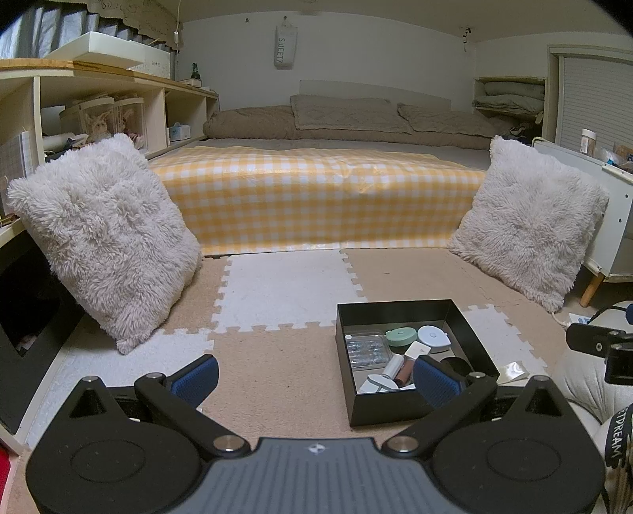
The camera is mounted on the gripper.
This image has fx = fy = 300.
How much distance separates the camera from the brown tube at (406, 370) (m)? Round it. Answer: It's 0.40 metres away.
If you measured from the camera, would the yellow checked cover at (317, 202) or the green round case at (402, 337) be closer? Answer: It looks like the green round case is nearer.
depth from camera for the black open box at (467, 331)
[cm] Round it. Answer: Roughly 40 centimetres.
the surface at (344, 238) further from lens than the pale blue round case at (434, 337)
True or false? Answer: True
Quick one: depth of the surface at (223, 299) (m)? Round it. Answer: About 0.57 metres.
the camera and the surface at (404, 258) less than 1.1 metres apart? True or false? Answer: True
